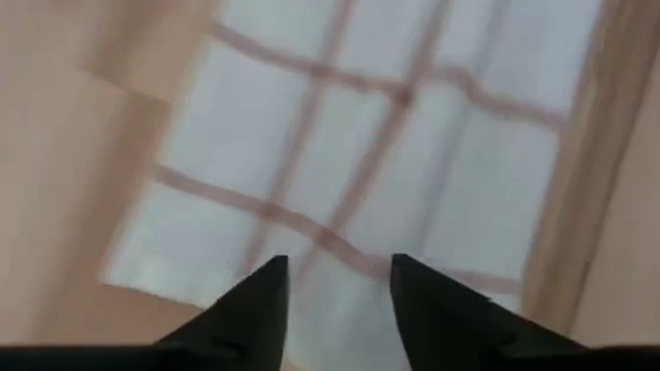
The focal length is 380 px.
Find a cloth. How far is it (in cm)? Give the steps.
Pixel: (359, 149)
Endpoints: (198, 80), (535, 230)
Size in pixels = sqrt((535 - 198)^2 + (230 - 80)^2) = 369 px
Physical size: about 16.2 cm
Depth = focal length * physical size / size in pixels = 380 * 16.2 / 369 = 16.7 cm
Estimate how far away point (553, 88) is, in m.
0.165
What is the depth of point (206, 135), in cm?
16.7
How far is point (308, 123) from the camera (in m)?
0.166
